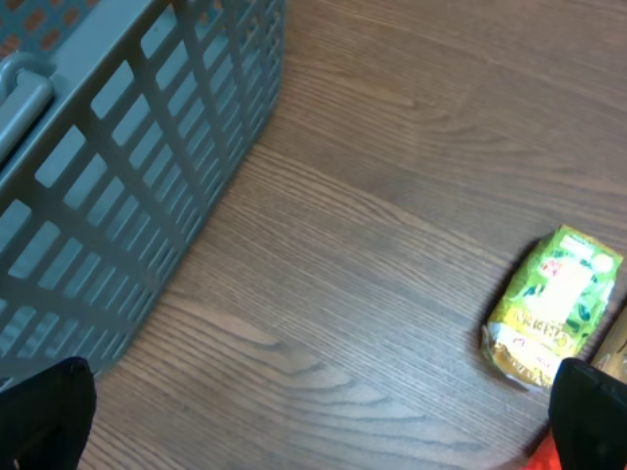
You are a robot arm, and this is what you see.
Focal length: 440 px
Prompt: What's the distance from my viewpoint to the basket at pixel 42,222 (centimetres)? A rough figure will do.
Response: approximately 19cm

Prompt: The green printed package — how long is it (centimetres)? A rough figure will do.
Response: approximately 14cm

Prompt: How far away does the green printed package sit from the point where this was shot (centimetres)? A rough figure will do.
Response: approximately 35cm

